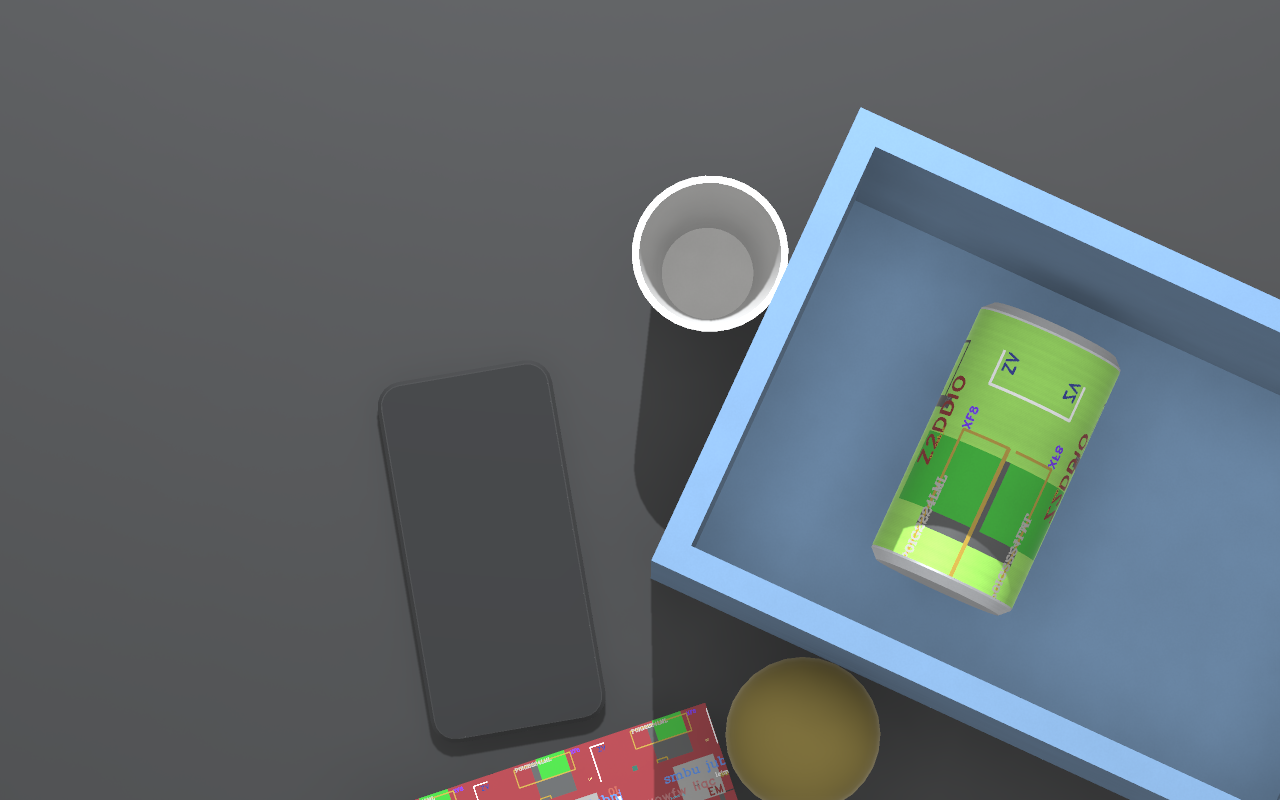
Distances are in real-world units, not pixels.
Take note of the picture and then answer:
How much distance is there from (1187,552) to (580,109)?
32.9cm

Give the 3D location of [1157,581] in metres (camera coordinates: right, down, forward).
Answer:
(0.226, 0.079, 2.471)

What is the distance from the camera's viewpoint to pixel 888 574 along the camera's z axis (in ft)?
8.109

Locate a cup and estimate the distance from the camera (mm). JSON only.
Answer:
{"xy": [709, 253], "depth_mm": 2480}

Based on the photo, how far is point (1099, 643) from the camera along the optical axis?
97.23 inches

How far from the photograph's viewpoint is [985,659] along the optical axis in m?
2.469

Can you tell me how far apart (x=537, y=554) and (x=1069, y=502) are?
0.234 m

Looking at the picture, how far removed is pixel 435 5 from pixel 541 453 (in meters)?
0.204

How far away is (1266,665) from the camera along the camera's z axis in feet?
8.101

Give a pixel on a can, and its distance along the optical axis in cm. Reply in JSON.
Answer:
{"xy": [996, 458], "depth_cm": 240.9}

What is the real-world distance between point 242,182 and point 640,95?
0.587ft

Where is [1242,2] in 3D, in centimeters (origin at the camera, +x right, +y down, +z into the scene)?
(26.5, -17.5, 249.1)

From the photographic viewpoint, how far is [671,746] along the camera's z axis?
2443 mm

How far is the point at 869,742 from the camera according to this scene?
2.419 meters

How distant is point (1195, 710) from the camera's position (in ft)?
8.096

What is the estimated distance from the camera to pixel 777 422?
2476 millimetres
